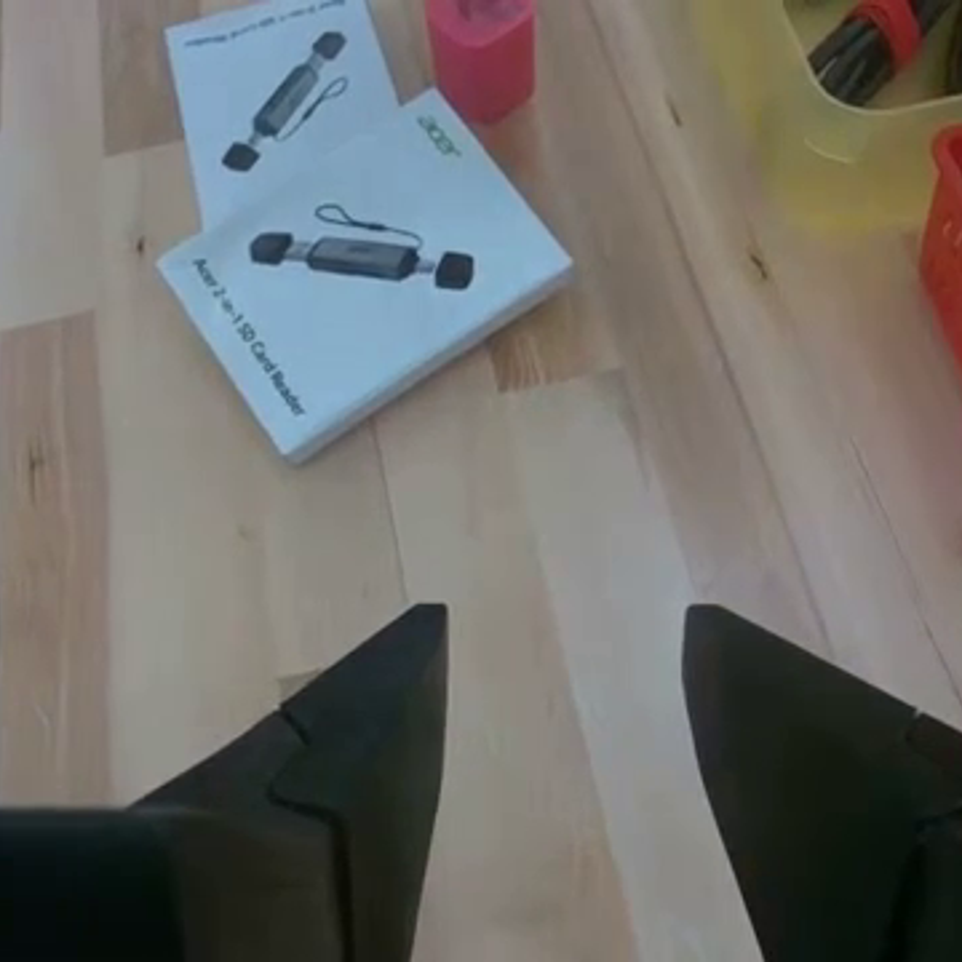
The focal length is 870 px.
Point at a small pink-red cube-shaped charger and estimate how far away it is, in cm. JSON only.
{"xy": [468, 70], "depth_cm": 32.2}
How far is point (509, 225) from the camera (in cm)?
29.3
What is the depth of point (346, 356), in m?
0.28
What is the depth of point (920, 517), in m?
0.27
